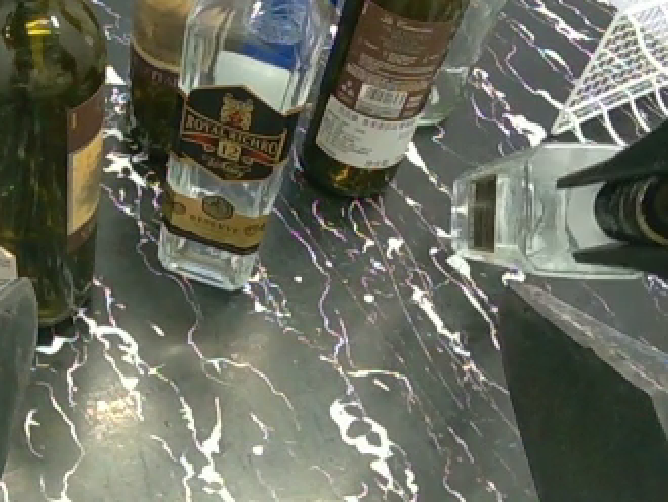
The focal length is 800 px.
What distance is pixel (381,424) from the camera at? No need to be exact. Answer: 48 cm
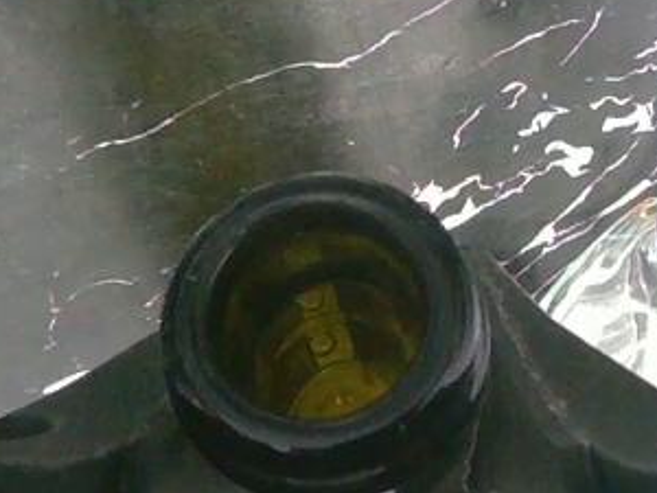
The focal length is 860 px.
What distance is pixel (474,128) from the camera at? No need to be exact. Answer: 21 cm
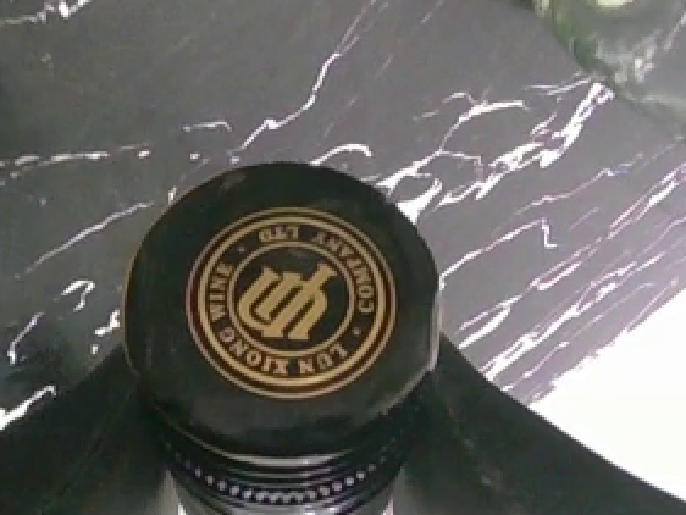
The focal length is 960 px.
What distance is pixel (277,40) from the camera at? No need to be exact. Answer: 17 cm
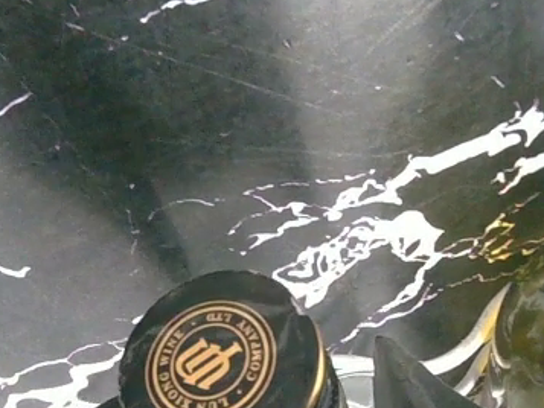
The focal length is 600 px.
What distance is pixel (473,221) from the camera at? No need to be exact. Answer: 16 cm
